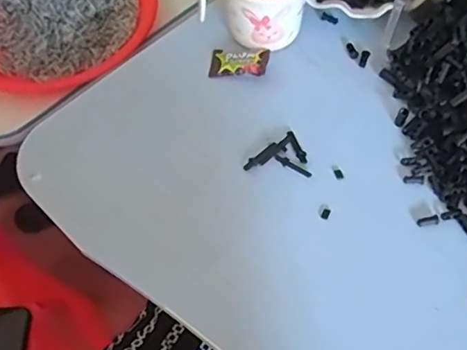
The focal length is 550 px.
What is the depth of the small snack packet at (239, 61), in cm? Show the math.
Endpoints: (210, 63), (267, 63)
Real size ~ 5.2 cm
Size in the image = 267 - 210 = 57 px
Distance from the camera = focal length * real size / size in the image = 550 * 5.2 / 57 = 50.2 cm
